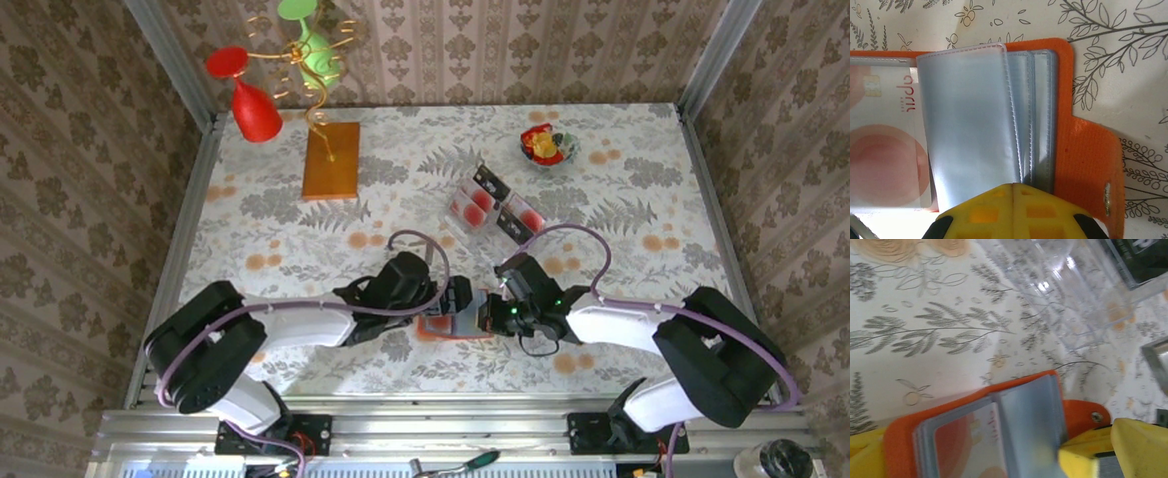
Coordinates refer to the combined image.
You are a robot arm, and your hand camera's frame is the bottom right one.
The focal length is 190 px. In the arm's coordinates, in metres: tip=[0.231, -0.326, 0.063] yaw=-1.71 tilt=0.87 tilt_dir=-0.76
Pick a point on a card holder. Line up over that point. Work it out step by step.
Card holder: pixel (1014, 381)
Going straight down, the gripper lands at: (978, 423)
Offset right in the picture ≈ 0.032 m
Offset up in the picture ≈ 0.030 m
Picture right, in the arm's axes = (cos(yaw), sin(yaw)) = (cos(-1.71), sin(-1.71)) = (-0.139, -0.990)
Picture up, in the arm's axes = (-sin(yaw), cos(yaw)) = (0.990, -0.139)
Move = offset right · picture right + offset up · picture up = 0.032 · (-0.139, -0.990) + 0.030 · (0.990, -0.139) = (0.025, -0.036) m
Target = tip + move = (0.231, -0.326) + (0.025, -0.036) = (0.256, -0.362) m
Distance to move = √(0.025² + (-0.036)²) = 0.044 m
Lined up to begin with (within 0.02 m)? 0.044 ≥ 0.02, so no
